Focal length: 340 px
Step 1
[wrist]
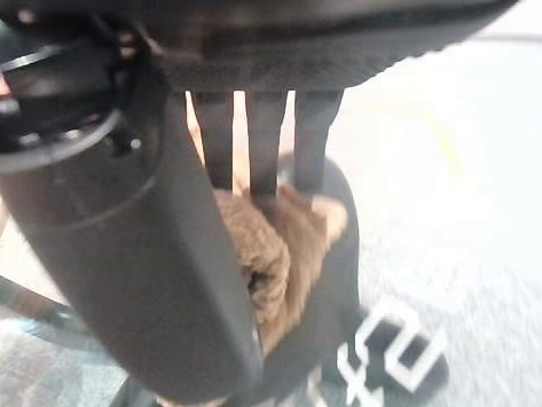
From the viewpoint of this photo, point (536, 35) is 0.646 m away.
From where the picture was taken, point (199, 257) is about 0.067 m away.
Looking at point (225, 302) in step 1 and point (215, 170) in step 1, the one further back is point (215, 170) in step 1.
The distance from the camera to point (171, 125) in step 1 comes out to 0.058 m.
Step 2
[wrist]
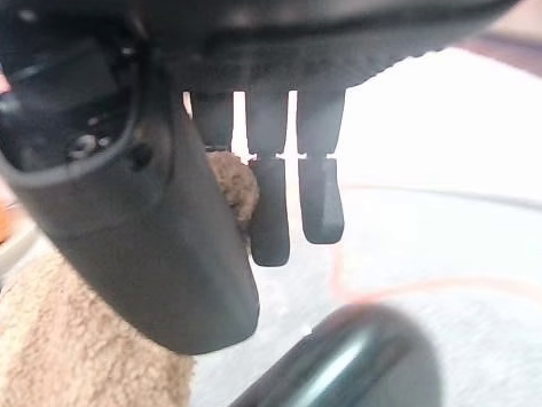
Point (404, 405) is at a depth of 0.134 m.
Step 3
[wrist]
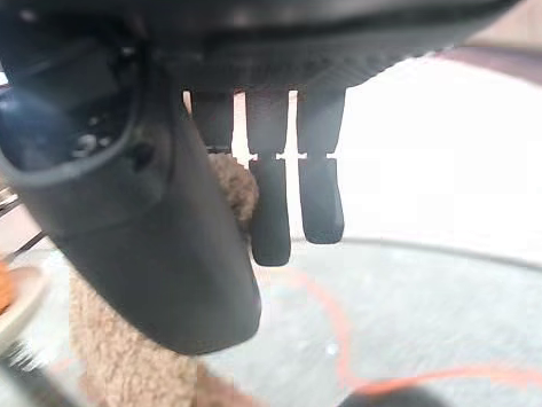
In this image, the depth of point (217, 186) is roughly 0.069 m.
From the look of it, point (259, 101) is 0.102 m from the camera.
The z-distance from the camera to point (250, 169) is 0.107 m.
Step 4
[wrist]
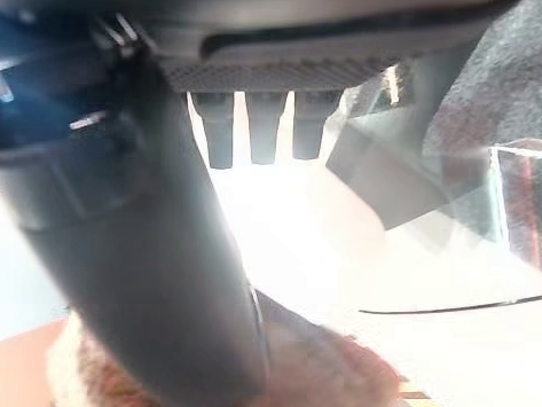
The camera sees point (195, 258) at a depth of 0.069 m.
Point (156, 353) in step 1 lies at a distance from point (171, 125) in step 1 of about 0.052 m.
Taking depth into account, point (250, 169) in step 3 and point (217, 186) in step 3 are 0.039 m apart.
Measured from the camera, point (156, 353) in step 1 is 0.078 m away.
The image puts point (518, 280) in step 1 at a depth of 0.447 m.
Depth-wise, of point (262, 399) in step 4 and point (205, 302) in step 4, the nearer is point (205, 302) in step 4.
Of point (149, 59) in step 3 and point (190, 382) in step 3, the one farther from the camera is point (190, 382) in step 3.
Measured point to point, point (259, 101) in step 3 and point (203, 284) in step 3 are 0.058 m apart.
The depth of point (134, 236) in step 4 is 0.060 m.
